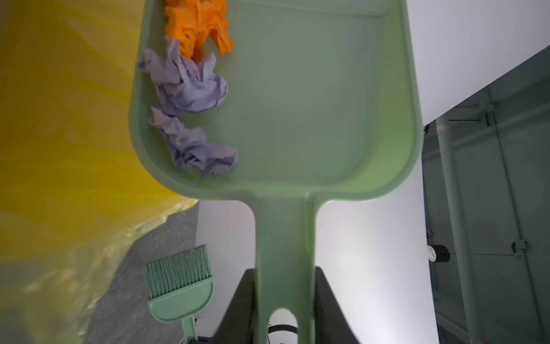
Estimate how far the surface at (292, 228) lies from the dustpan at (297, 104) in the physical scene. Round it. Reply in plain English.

The Euclidean distance from the dustpan at (297, 104) to the surface at (292, 228) measures 8 centimeters.

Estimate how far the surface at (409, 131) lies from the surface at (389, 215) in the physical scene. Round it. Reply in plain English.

The Euclidean distance from the surface at (389, 215) to the surface at (409, 131) measures 83 centimeters.

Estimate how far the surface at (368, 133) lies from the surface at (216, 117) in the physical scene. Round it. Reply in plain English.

The Euclidean distance from the surface at (216, 117) to the surface at (368, 133) measures 10 centimeters.

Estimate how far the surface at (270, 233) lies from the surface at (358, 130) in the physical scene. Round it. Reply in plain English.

The Euclidean distance from the surface at (358, 130) to the surface at (270, 233) measures 9 centimeters.

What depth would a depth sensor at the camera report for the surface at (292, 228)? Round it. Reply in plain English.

The picture puts the surface at (292, 228) at a depth of 8 centimeters.

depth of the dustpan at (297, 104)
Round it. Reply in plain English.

From the viewpoint of this photo, the dustpan at (297, 104) is 12 centimeters away.

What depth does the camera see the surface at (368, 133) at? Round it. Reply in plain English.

The surface at (368, 133) lies at roughly 13 centimeters from the camera.

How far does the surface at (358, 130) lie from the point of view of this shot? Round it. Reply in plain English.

The z-distance from the camera to the surface at (358, 130) is 13 centimeters.

